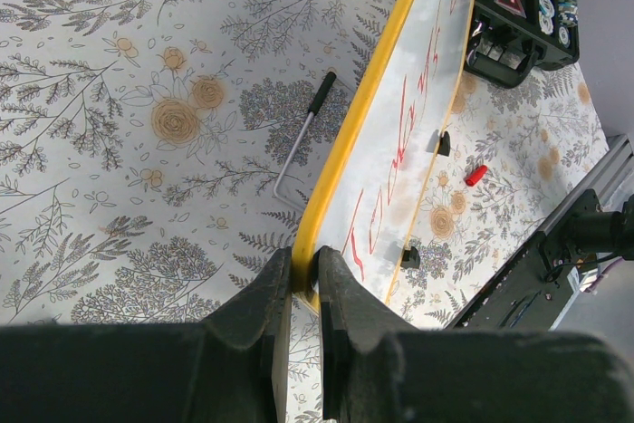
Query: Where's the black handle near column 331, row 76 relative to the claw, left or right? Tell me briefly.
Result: From what I can see, right.
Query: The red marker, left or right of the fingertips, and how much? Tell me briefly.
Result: Should be 21.7 cm right.
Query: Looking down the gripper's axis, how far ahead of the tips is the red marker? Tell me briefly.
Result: 28.5 cm or so.
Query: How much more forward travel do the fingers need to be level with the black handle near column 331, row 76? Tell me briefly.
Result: 29.0 cm in the pointing direction.
